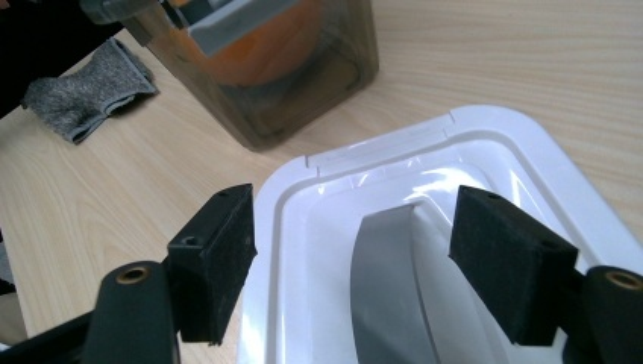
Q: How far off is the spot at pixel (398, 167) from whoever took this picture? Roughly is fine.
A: Approximately 20 centimeters.
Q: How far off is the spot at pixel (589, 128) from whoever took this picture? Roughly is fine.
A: Approximately 17 centimeters.
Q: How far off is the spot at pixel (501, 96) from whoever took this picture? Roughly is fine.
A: Approximately 20 centimeters.
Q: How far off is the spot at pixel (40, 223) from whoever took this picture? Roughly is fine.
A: Approximately 30 centimeters.
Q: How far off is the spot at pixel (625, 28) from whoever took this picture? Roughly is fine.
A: Approximately 20 centimeters.
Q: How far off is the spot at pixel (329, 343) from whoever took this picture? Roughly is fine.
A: Approximately 15 centimeters.
